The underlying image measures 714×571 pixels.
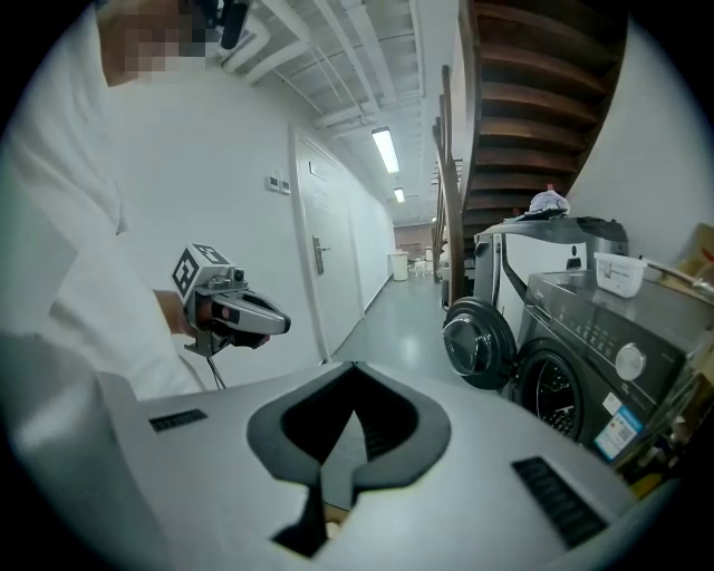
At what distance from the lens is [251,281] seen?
2.646 feet

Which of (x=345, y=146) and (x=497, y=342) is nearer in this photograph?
(x=497, y=342)

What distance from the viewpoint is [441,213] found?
7.853 ft

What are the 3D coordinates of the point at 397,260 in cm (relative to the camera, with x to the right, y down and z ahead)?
(106.2, -55.1, 436.4)

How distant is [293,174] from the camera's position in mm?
1125

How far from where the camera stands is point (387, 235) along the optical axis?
4.371 metres

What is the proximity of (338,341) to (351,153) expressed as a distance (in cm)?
288.0

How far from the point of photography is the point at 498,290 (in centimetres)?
86.1

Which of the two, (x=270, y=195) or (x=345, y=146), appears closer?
(x=270, y=195)

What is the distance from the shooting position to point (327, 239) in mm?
1612

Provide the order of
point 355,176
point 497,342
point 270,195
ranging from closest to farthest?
point 497,342 < point 270,195 < point 355,176

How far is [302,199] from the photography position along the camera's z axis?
1223 mm

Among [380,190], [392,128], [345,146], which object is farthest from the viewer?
[380,190]

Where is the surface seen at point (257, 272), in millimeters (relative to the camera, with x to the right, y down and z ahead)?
(-559, -47, 848)

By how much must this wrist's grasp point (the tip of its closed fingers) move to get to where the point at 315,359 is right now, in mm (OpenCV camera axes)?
(-346, 598, 1181)

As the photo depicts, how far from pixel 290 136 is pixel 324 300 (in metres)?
1.443

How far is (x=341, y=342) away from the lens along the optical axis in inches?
69.18

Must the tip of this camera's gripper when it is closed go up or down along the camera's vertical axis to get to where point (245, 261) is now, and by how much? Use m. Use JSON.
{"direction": "up", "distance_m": 0.155}

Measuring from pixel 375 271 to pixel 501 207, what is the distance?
2264 mm

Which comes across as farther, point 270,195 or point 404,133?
point 404,133

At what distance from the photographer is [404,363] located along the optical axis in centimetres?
137.1

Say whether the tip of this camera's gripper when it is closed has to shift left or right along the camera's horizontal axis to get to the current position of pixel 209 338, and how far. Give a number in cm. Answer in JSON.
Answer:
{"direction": "left", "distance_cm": 20.6}

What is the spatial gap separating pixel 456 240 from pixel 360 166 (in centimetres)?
228.1

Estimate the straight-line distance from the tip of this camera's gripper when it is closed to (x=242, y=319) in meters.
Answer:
0.158

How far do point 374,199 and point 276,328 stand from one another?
390.4 centimetres

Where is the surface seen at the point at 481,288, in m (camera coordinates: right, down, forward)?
(0.911, 0.053, 1.071)

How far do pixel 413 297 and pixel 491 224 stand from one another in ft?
5.921
